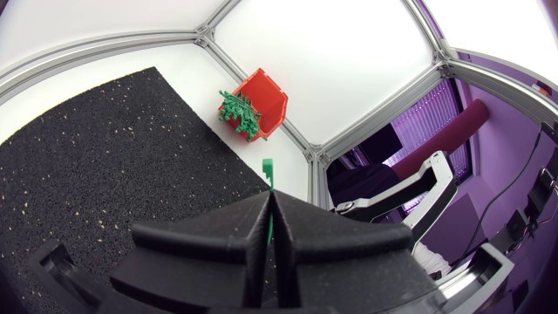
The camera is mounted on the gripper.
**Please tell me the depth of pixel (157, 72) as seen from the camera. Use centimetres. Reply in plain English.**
From where the picture was taken, pixel (157, 72) is about 39.0 centimetres away.

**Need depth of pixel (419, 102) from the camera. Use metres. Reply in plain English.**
In camera coordinates, pixel (419, 102) has a depth of 2.198 metres.

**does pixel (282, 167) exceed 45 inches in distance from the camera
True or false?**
false

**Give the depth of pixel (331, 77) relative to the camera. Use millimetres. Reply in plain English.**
Pixel (331, 77) appears at a camera distance of 711 millimetres.

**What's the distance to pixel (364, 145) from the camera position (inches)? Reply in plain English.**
Pixel (364, 145) lies at roughly 75.9 inches from the camera.

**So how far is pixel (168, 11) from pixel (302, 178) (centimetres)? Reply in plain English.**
The distance separating pixel (168, 11) and pixel (302, 178) is roughly 69.8 centimetres.

